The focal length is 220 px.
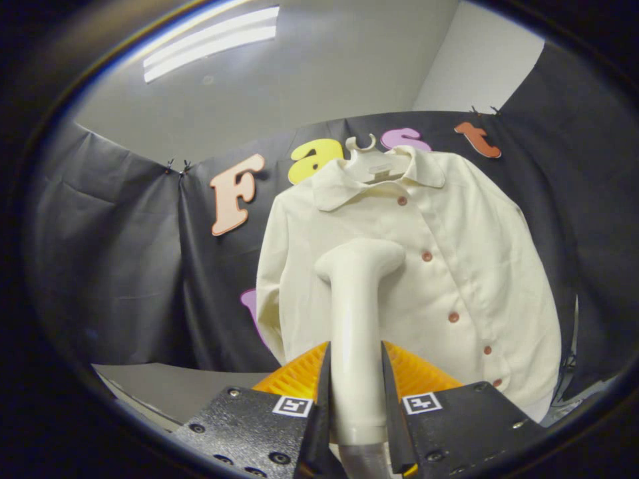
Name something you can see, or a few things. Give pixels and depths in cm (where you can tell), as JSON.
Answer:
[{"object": "cream garment steamer", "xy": [354, 319]}, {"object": "strip light", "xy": [212, 46]}, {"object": "pale hanger", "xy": [364, 148]}, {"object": "grey tabletop", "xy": [174, 392]}, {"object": "cream button-up shirt", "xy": [454, 266], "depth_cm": 25.4}]

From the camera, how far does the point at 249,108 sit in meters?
1.71

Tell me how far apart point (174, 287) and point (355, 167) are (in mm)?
712

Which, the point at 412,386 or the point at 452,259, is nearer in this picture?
the point at 412,386

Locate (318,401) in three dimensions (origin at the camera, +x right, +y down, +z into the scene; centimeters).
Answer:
(-0.5, 7.8, 6.8)

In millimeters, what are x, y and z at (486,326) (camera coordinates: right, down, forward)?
(216, 134, 203)

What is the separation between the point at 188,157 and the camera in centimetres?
197.8

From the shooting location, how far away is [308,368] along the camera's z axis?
0.10m

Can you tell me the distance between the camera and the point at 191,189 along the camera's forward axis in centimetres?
88.5

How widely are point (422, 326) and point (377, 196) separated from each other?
0.743ft

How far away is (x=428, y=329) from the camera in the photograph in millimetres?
223

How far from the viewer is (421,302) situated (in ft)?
0.79

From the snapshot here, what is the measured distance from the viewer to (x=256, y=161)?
2.697 ft

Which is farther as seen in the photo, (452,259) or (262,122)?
(262,122)

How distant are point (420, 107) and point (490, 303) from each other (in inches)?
106.00

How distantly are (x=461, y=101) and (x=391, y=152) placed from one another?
164.7 centimetres

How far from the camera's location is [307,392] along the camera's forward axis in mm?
78

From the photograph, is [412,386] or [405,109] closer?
[412,386]
